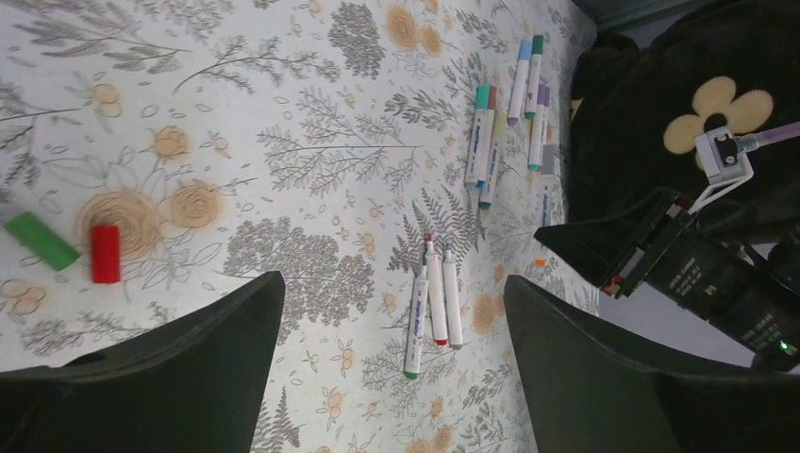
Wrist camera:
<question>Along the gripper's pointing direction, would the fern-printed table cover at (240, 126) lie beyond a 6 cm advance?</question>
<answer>yes</answer>
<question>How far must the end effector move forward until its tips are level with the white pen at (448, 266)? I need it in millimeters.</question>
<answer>156</answer>
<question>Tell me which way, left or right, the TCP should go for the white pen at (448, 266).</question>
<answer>right</answer>
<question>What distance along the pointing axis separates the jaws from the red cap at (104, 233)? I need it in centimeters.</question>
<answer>5.2</answer>
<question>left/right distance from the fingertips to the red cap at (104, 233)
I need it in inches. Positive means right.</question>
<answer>-6.0</answer>
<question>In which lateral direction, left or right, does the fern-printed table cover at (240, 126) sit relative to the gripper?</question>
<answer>left</answer>
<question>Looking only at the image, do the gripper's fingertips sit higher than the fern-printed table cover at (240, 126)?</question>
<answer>no</answer>
